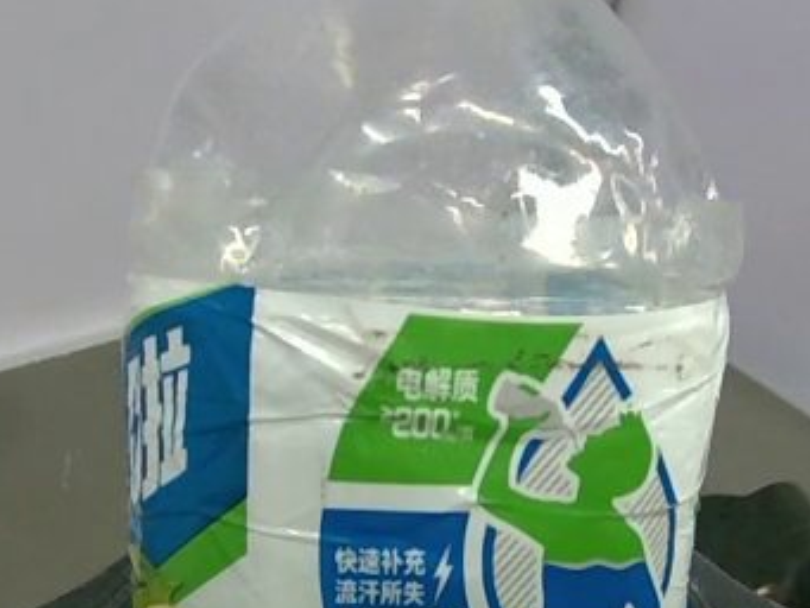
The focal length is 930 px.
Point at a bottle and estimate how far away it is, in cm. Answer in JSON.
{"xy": [435, 257], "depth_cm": 8.0}
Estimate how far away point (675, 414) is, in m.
0.086
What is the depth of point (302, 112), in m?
0.087
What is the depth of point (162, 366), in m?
0.083
